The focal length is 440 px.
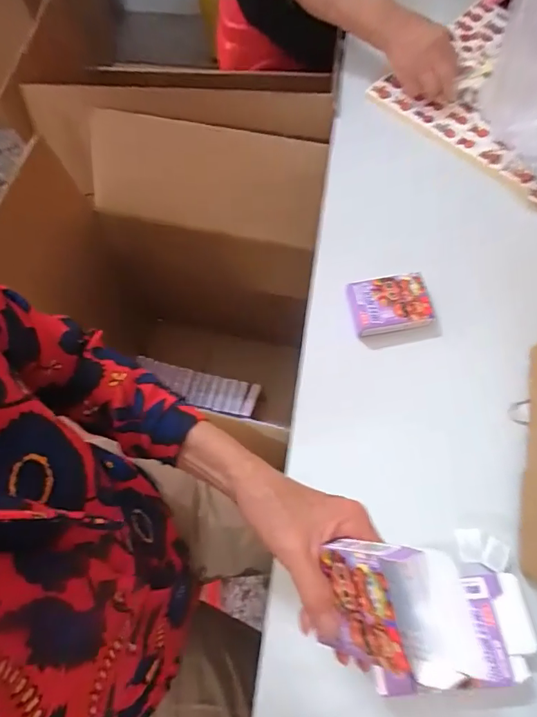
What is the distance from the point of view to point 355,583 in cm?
26.2

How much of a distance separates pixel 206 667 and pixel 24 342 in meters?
0.437

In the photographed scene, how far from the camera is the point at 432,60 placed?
24.31 inches

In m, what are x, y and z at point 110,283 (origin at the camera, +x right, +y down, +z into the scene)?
(-0.353, -0.167, 0.984)

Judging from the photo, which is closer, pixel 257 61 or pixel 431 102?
pixel 431 102

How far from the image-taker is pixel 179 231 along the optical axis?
0.817 m

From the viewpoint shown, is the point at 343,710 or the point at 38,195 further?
the point at 38,195

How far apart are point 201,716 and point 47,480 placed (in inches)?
15.65

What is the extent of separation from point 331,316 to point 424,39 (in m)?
0.440

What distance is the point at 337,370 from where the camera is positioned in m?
0.865

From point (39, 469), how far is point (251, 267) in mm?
645

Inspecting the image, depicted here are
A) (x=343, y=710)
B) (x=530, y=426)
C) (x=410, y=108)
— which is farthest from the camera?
(x=410, y=108)

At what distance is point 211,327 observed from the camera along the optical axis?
1186 millimetres

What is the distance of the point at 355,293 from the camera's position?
54.3cm

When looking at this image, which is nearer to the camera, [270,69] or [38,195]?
[38,195]

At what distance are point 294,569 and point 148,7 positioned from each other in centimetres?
209.7

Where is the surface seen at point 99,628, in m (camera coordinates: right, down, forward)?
(-0.111, 0.176, 0.289)

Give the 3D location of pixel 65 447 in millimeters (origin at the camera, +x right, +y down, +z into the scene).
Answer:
(-134, 59, 291)

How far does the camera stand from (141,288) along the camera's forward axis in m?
1.001

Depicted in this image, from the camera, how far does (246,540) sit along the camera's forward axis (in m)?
0.581

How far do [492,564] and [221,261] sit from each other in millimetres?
658

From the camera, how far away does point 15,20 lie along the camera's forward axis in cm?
107.1

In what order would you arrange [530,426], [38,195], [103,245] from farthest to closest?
[103,245] → [38,195] → [530,426]
